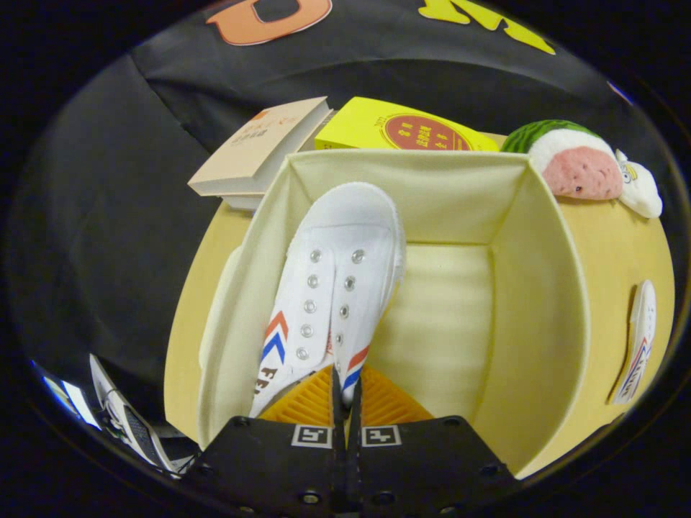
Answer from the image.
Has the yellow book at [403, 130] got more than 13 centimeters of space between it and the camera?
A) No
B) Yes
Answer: B
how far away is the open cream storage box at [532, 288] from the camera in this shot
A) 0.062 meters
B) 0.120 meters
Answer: B
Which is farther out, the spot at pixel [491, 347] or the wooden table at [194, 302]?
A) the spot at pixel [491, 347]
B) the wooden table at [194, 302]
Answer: B
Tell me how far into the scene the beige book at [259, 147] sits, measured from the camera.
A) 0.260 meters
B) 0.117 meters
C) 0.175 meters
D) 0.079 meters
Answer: A
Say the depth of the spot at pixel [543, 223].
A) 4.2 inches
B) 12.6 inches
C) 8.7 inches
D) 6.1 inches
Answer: A
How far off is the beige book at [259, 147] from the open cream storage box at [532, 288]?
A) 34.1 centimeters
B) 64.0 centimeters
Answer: A
